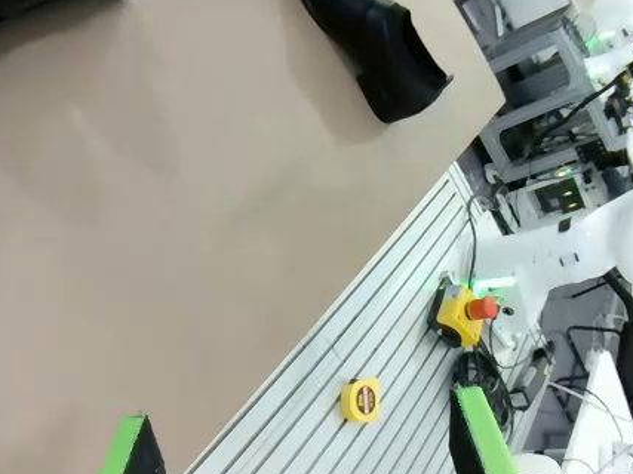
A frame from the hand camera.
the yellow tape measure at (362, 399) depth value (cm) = 70
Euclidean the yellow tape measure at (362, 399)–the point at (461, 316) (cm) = 24
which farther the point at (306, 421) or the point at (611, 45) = point at (611, 45)
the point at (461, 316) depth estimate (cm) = 84
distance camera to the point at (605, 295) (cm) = 365
